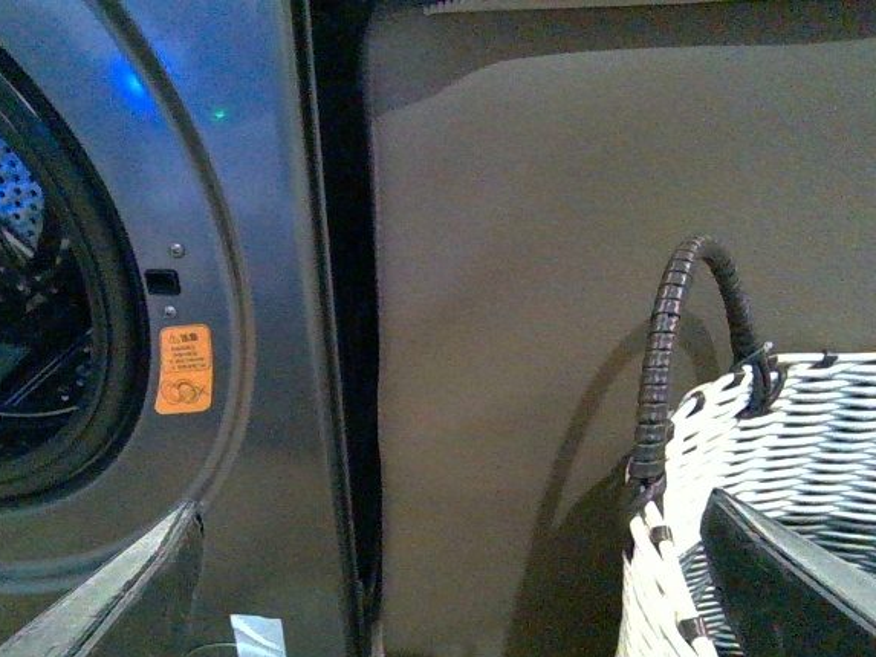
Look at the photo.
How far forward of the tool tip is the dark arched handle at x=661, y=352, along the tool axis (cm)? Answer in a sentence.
Along where the gripper points, the separation between its tips and the dark arched handle at x=661, y=352 is 12.0cm.
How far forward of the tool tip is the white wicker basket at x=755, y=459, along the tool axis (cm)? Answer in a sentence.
Along where the gripper points, the separation between its tips and the white wicker basket at x=755, y=459 is 20.6cm.
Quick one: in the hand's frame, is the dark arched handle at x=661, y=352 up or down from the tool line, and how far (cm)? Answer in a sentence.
In the gripper's own frame, the vertical correction needed to align with the dark arched handle at x=661, y=352 is 3.4cm down.
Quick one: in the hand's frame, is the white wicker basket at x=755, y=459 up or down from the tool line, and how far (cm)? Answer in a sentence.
In the gripper's own frame, the vertical correction needed to align with the white wicker basket at x=755, y=459 is 15.0cm down.
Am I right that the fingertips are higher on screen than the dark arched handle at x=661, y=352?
No.
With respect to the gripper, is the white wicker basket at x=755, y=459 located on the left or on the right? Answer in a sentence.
Aligning the TCP with the white wicker basket at x=755, y=459 requires a shift to the right.
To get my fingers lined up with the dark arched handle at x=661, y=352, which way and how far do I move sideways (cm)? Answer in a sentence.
Compared with the fingertips, the dark arched handle at x=661, y=352 sits off to the side by 9.1cm right.
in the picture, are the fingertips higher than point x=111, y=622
Yes.
